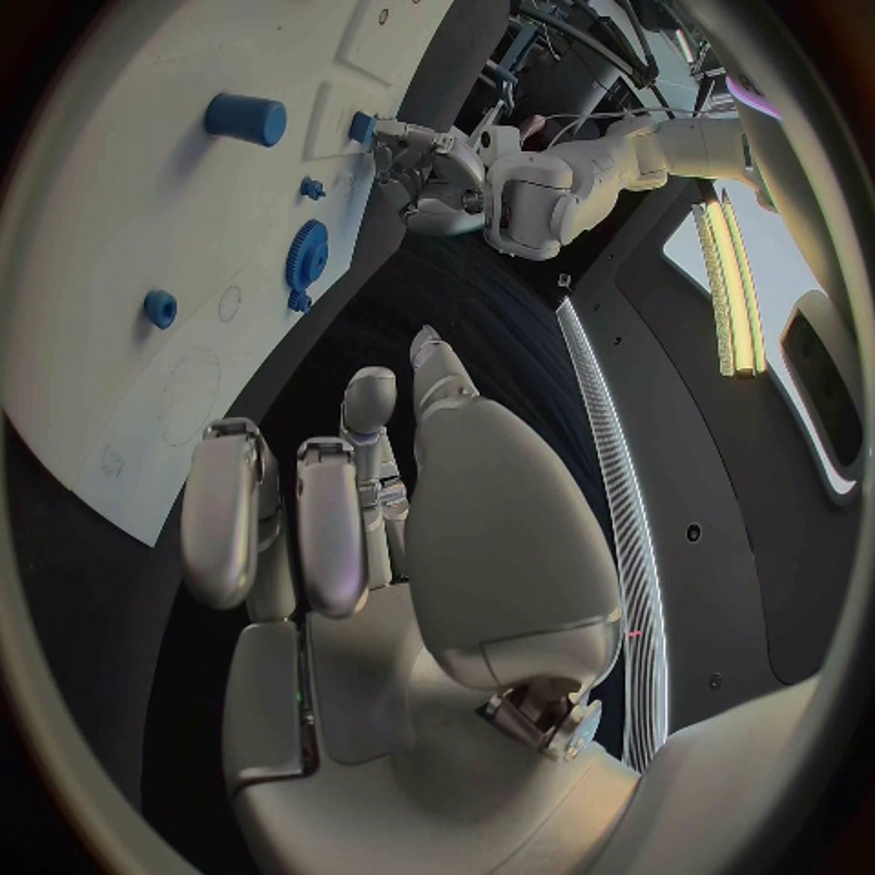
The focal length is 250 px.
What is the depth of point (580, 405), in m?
1.712
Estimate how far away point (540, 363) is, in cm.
157.4
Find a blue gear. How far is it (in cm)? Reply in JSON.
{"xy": [308, 256], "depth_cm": 19.2}
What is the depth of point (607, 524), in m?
1.264
